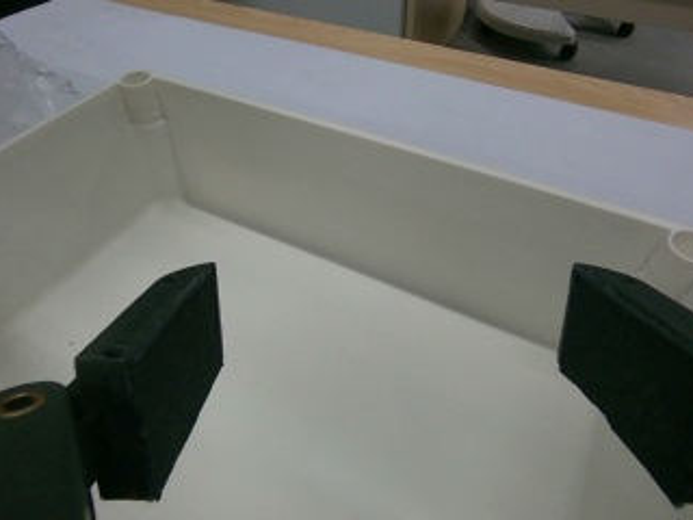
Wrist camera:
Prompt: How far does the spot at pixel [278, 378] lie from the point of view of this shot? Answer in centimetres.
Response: 22.2 cm.

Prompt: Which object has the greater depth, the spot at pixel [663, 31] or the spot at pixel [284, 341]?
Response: The spot at pixel [663, 31].

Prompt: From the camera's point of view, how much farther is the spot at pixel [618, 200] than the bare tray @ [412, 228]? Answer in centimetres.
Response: 6.8 cm.

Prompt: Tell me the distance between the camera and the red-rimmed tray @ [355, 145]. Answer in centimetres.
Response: Red-rimmed tray not visible.

